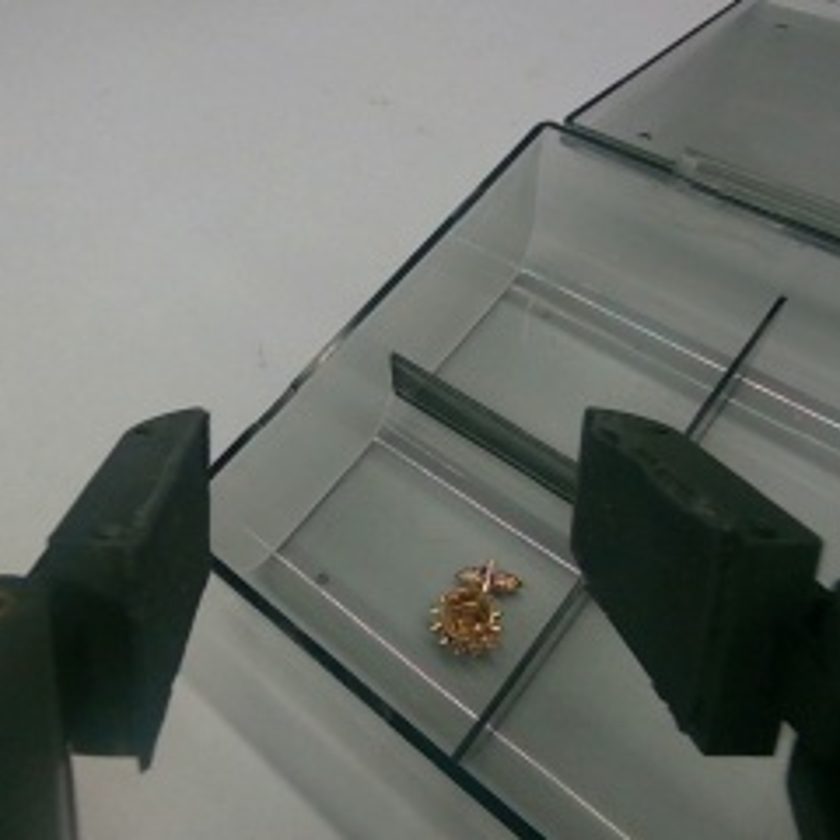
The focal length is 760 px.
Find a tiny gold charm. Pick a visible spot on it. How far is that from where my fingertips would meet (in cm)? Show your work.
Where the fingertips would meet: pixel (384, 463), depth ~ 11.2 cm
Tiny gold charm: pixel (467, 610), depth ~ 15.9 cm
Ahead = object depth - fingertip depth = 15.9 - 11.2 = 4.7 cm
Right of the fingertips ~ 2.1 cm
Down from the fingertips ~ 3.3 cm
Total distance = sqrt(ahead**2 + right**2 + down**2) = sqrt(4.7**2 + 2.1**2 + 3.3**2) = 6.1 cm
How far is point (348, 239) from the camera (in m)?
0.221
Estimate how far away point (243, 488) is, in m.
0.147
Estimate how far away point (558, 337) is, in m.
0.190
